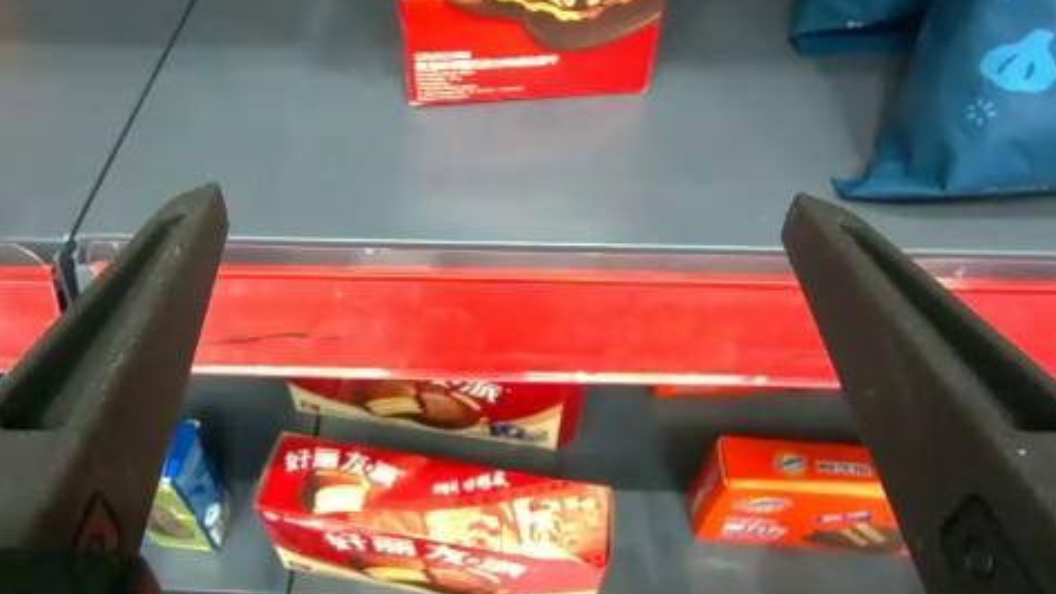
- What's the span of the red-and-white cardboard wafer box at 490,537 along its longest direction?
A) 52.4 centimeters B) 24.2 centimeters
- B) 24.2 centimeters
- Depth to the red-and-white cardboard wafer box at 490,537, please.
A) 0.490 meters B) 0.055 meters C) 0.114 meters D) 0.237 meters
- A) 0.490 meters
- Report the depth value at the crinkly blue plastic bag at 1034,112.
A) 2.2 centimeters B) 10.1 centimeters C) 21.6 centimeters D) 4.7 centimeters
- C) 21.6 centimeters
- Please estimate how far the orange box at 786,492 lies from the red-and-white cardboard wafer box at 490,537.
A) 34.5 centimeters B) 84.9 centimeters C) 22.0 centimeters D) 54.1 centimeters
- C) 22.0 centimeters
